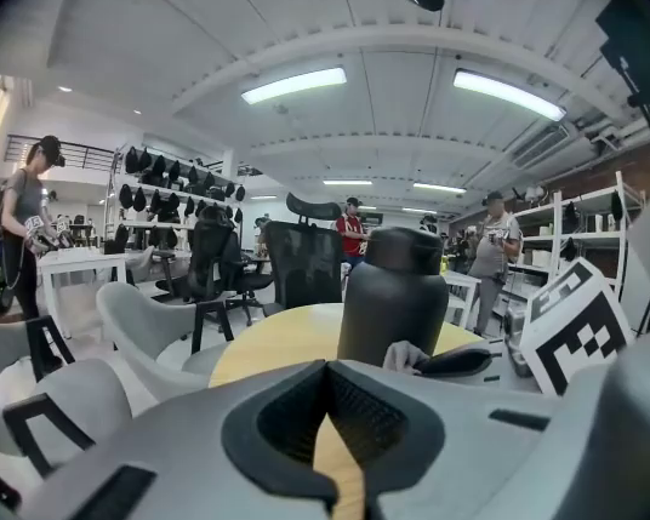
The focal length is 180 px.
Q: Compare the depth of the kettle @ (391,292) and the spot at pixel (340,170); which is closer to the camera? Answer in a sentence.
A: Checking the kettle @ (391,292) against the spot at pixel (340,170), the one with less depth is the kettle @ (391,292).
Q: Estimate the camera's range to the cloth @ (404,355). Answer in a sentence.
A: From the viewpoint of this photo, the cloth @ (404,355) is 0.16 m away.
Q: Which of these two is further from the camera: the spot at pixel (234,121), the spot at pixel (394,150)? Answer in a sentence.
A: Of the pair the spot at pixel (234,121) and the spot at pixel (394,150), the one farther out is the spot at pixel (394,150).
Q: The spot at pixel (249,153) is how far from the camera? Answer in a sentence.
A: From the viewpoint of this photo, the spot at pixel (249,153) is 3.57 m away.
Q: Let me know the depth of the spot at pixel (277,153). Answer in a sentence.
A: The spot at pixel (277,153) has a depth from the camera of 3.52 m.
